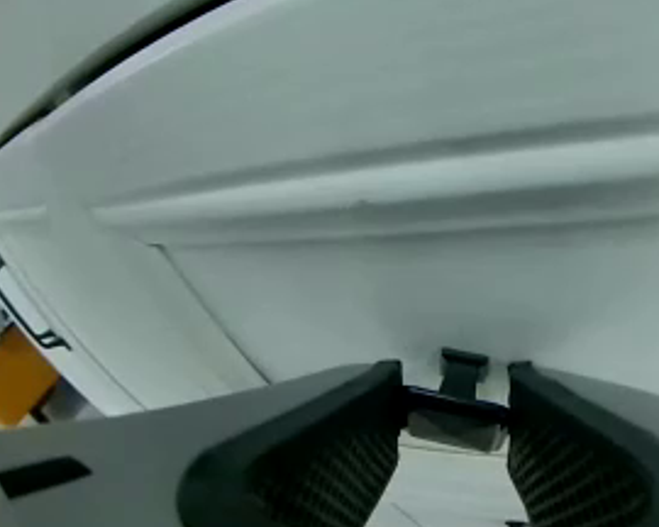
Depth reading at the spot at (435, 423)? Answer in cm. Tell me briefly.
From the viewpoint of this photo, the spot at (435, 423) is 10.5 cm away.
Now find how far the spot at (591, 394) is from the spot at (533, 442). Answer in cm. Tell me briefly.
The distance separating the spot at (533, 442) and the spot at (591, 394) is roughly 2.4 cm.
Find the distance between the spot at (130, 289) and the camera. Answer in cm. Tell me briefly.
The distance from the camera to the spot at (130, 289) is 16.8 cm.
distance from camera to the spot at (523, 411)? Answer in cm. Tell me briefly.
The spot at (523, 411) is at a depth of 9.5 cm.
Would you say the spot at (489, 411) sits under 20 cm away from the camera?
Yes
